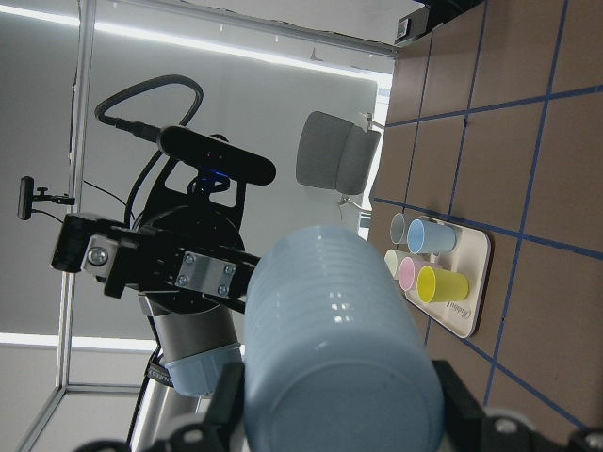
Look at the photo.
Estimate the camera's range to the point at <111, 280>.
Answer:
about 20.8 cm
Which of these is closer to the viewer: the point at <487, 281> or the point at <65, 266>?
Answer:
the point at <65, 266>
Checking: how far is the point at <470, 104> from my camera right now?
Answer:
about 96.5 cm
So how far away from us is the point at <448, 53> in this picture?
Answer:
about 108.0 cm
What's the straight distance from the point at <562, 399> over to the point at <470, 104>?
Answer:
about 61.6 cm
